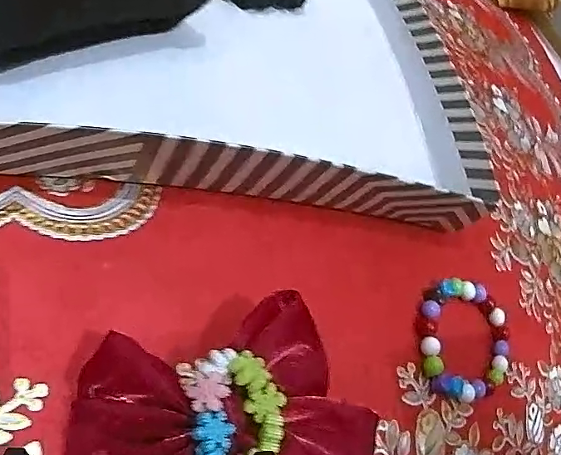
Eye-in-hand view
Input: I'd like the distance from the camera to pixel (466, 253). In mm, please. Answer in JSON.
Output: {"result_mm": 284}
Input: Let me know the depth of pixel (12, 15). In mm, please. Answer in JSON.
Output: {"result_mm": 186}
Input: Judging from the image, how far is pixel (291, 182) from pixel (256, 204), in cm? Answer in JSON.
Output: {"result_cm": 2}
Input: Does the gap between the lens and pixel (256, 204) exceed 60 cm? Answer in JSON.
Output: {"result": false}
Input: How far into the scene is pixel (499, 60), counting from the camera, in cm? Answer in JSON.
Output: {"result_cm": 44}
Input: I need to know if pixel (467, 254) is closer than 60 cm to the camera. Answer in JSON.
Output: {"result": true}
